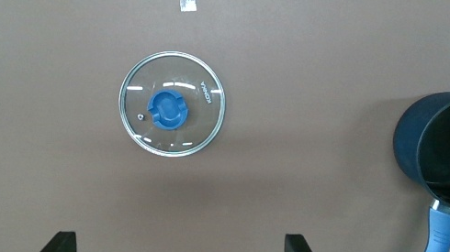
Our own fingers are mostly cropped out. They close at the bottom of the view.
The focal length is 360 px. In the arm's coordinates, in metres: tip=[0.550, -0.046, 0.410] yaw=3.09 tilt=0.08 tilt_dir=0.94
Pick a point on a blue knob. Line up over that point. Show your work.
Blue knob: pixel (167, 106)
Spot straight below the gripper: (209, 104)
Gap right in the image ~ -0.060 m
Gap up in the image ~ 0.005 m
Image right, in the arm's axes = (cos(yaw), sin(yaw)) = (cos(3.09), sin(3.09)) = (-0.999, 0.052)
Image up, in the arm's axes = (-sin(yaw), cos(yaw)) = (-0.052, -0.999)
Move = gap right * image right + gap up * image up = -0.060 * (-0.999, 0.052) + 0.005 * (-0.052, -0.999) = (0.060, -0.008) m
New position = tip + move = (0.550, -0.046) + (0.060, -0.008) = (0.610, -0.054) m
Length of the move = sqrt(0.060**2 + (-0.008)**2) = 0.061 m
Lined up before the move (within 0.02 m)? 0.061 >= 0.02, so no
